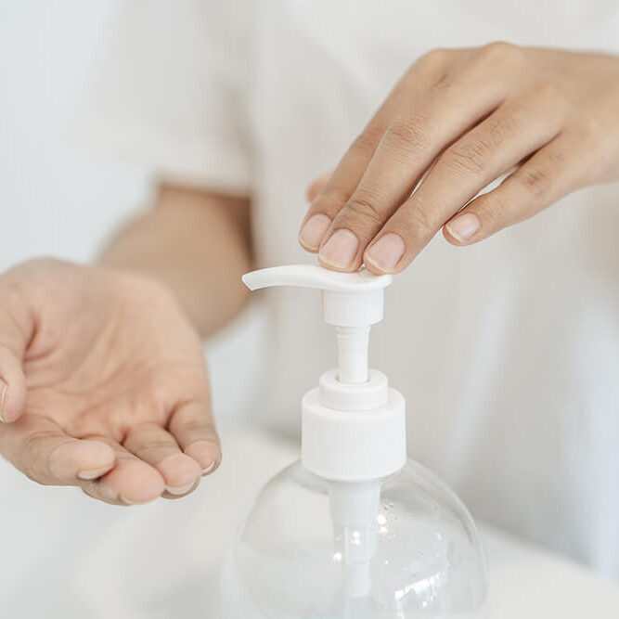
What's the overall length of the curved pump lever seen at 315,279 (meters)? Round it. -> 0.05 meters.
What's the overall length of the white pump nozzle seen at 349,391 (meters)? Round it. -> 0.07 meters.
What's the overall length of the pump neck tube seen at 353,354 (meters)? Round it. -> 0.02 meters.
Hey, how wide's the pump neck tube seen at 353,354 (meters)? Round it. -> 0.01 meters.
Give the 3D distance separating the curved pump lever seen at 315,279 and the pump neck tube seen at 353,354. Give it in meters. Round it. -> 0.03 meters.
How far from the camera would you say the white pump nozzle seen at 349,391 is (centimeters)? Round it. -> 43 centimeters.
